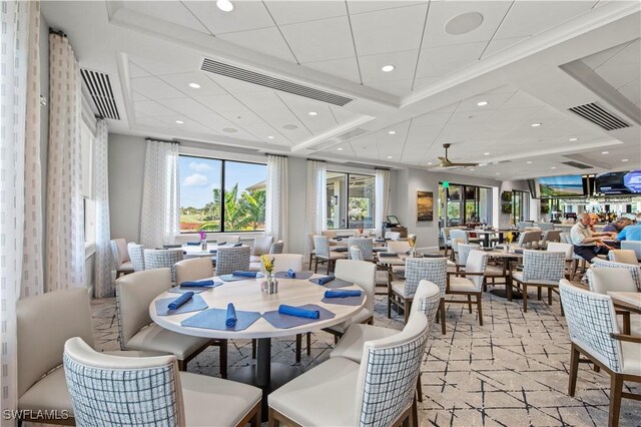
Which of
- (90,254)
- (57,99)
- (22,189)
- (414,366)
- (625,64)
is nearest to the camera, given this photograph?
(414,366)

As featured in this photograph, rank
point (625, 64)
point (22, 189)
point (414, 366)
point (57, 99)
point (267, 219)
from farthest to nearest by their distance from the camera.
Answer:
point (267, 219) → point (625, 64) → point (57, 99) → point (22, 189) → point (414, 366)

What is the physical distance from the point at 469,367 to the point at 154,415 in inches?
107

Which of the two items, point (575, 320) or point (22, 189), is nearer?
point (22, 189)

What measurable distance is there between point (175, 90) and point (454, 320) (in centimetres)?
496

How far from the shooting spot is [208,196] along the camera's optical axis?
24.2 feet

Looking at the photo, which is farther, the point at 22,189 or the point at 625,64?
the point at 625,64

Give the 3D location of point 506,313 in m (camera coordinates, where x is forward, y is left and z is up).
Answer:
(4.20, -2.72, -1.46)

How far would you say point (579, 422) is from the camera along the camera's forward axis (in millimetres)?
1986

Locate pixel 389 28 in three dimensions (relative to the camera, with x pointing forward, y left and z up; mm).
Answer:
(2633, -629, 1695)

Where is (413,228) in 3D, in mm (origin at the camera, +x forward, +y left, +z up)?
(10734, -3465, -543)

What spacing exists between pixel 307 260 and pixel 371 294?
18.9 ft

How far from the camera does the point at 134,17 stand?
254 centimetres

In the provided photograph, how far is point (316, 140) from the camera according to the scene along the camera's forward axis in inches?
263

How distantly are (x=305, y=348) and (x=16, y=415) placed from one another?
2160 millimetres

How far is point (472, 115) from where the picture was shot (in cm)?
495

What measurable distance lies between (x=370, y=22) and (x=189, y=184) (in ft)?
19.6

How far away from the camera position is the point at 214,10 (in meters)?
2.44

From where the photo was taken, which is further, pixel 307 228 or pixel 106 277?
pixel 307 228

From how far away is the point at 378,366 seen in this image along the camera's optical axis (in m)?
1.12

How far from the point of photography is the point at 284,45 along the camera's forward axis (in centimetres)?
293

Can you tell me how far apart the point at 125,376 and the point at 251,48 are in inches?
121

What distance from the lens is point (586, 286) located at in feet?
18.4
